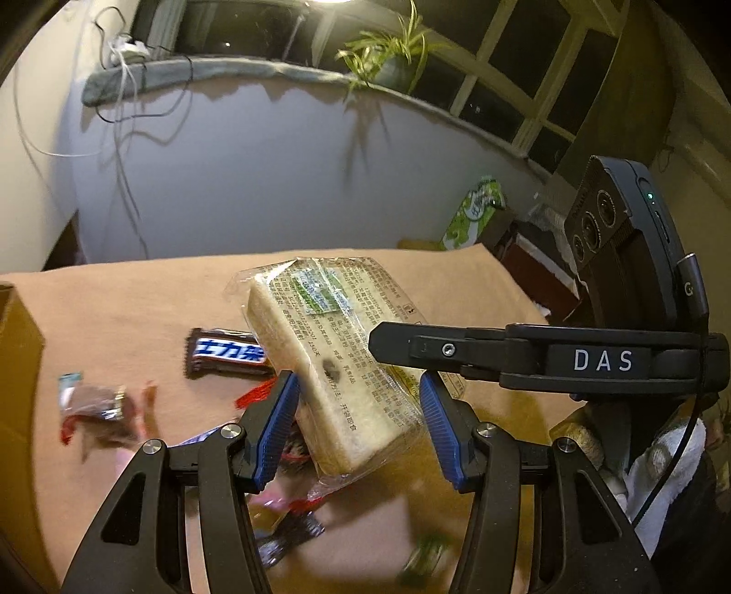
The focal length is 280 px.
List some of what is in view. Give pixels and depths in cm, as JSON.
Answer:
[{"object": "bread packet", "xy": [334, 357], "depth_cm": 12.6}, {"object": "candy bar", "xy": [226, 353], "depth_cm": 19.1}]

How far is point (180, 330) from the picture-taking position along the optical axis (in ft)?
0.65

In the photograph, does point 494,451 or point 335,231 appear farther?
point 335,231

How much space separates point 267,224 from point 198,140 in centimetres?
29.1

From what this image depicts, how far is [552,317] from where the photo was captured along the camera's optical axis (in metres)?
0.86

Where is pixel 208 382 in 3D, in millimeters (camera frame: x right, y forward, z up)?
(-111, 180, -58)

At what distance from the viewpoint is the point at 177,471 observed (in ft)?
0.19

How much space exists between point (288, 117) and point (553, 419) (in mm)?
694

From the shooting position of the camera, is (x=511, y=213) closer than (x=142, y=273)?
No

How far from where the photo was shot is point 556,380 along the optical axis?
0.07 m

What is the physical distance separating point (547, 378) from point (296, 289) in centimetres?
11.9

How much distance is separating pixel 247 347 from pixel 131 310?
0.12 metres

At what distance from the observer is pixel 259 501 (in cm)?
13.3

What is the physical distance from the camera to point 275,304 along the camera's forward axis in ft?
0.43

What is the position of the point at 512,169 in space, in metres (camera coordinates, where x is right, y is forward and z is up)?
(0.556, 0.834, 0.487)

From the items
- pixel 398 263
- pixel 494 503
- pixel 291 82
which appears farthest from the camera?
pixel 291 82

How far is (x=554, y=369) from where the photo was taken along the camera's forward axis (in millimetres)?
73

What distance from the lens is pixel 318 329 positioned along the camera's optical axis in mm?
133
